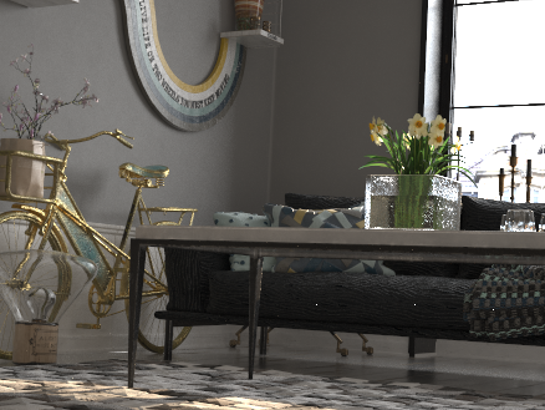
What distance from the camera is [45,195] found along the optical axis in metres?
4.83

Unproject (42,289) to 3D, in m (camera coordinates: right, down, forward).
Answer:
(-0.84, 0.31, 4.04)

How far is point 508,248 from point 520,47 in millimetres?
36522

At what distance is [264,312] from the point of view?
4479 millimetres

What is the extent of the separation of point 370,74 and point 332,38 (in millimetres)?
334

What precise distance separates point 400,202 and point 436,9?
3236mm

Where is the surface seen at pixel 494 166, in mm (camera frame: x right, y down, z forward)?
(7671, -1331, 38023)

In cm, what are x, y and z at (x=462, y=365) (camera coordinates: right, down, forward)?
(93, 79, 539)

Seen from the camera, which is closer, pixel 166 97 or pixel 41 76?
pixel 41 76

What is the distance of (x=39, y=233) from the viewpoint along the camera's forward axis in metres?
4.46

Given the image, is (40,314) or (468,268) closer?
(40,314)

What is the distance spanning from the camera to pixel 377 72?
20.4 feet

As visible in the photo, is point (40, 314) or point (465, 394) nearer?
point (465, 394)

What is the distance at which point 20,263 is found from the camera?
3.99 meters

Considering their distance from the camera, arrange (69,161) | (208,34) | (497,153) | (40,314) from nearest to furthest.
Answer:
(40,314) < (69,161) < (208,34) < (497,153)

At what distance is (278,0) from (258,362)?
8.27 ft

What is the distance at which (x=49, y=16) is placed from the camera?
4845 mm

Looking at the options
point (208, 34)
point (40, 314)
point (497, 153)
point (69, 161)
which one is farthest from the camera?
point (497, 153)

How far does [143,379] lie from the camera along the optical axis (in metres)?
3.61

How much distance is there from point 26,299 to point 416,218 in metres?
1.63

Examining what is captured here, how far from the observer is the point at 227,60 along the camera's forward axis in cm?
604

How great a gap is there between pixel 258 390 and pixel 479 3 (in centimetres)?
345

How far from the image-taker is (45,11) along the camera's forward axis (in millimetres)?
4823
